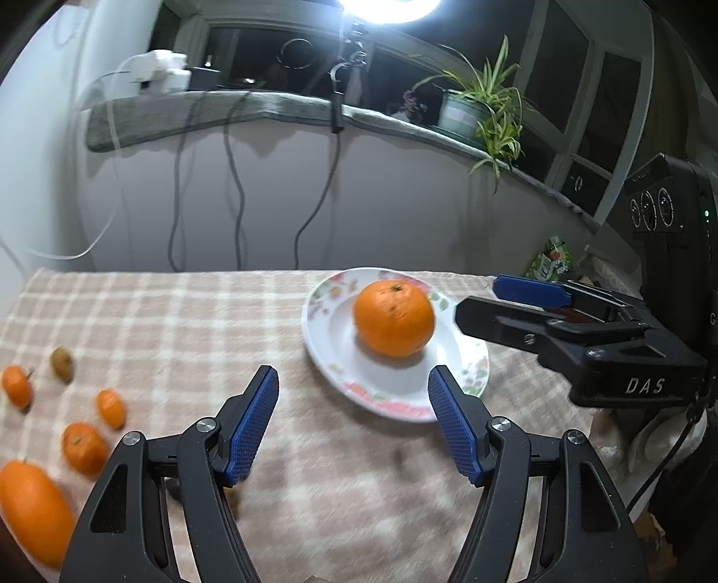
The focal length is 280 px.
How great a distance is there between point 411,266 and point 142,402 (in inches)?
22.55

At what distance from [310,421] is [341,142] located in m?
0.396

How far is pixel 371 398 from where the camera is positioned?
18.4 centimetres

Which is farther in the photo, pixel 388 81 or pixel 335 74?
pixel 388 81

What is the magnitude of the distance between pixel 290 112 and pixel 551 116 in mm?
1804

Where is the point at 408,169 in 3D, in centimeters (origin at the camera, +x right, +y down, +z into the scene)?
(9.9, -23.4, 45.5)

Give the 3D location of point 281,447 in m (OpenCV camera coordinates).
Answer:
(-0.050, 0.102, 0.165)

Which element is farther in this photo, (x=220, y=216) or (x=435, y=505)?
(x=220, y=216)

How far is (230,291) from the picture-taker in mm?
264

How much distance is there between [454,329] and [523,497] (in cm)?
23.9

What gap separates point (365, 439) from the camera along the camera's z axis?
185 millimetres

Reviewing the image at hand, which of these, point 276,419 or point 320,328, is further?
point 320,328

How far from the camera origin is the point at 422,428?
20.2 cm

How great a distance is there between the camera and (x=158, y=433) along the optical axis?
0.139m

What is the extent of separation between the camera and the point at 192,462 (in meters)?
0.055

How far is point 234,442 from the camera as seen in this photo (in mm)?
68

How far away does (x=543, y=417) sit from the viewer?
0.229 meters

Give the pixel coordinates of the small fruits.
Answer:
[83, 449]
